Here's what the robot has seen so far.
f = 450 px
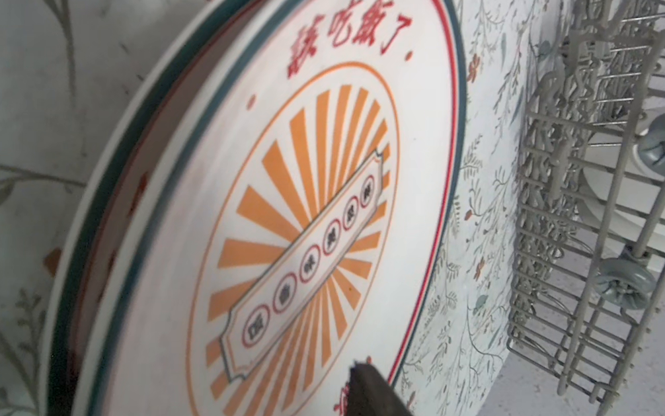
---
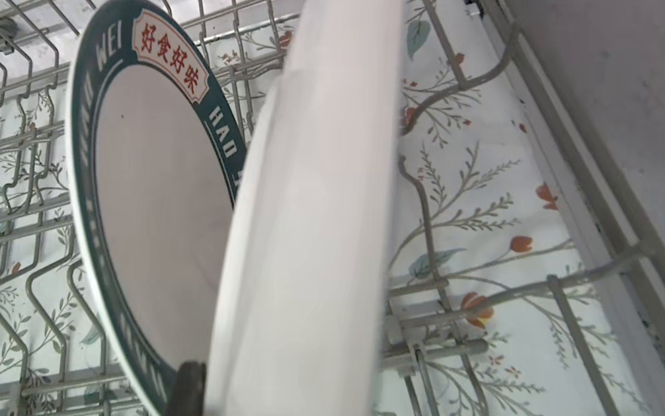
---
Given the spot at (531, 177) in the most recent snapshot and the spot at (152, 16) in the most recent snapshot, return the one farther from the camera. I'd go with the spot at (531, 177) in the most recent snapshot.
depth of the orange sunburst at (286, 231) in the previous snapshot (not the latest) The orange sunburst at (286, 231) in the previous snapshot (not the latest) sits about 12.6 centimeters away.
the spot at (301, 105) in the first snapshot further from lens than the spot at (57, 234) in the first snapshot Yes
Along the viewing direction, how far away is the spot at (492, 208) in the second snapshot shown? About 28.1 centimeters.
